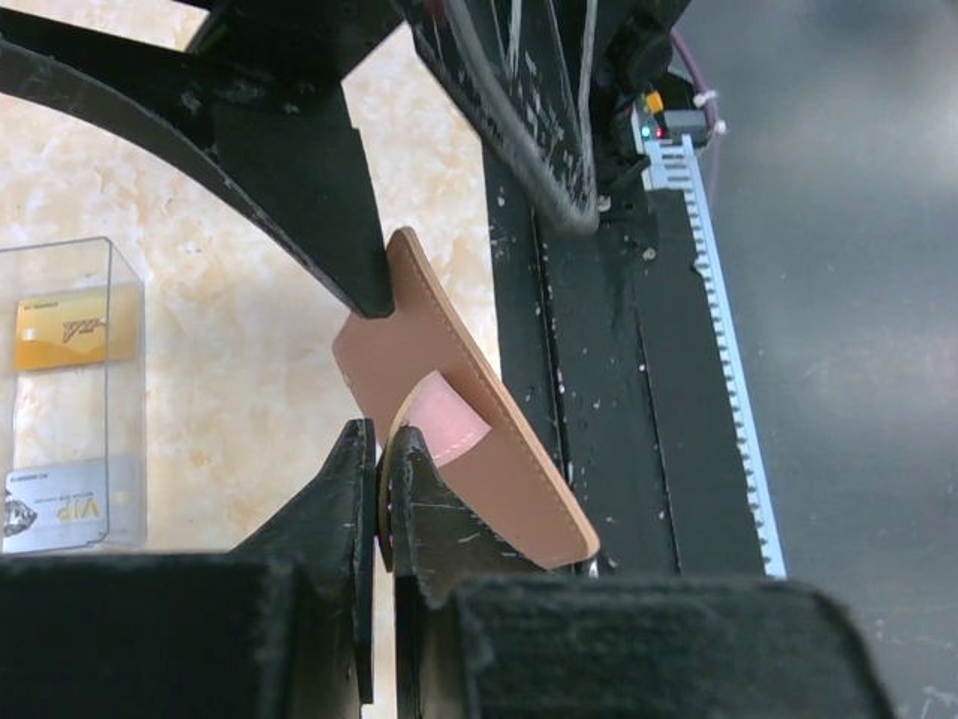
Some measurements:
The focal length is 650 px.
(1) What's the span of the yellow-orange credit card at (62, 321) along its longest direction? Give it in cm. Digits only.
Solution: 9.0
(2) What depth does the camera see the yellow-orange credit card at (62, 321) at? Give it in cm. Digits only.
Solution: 47.3
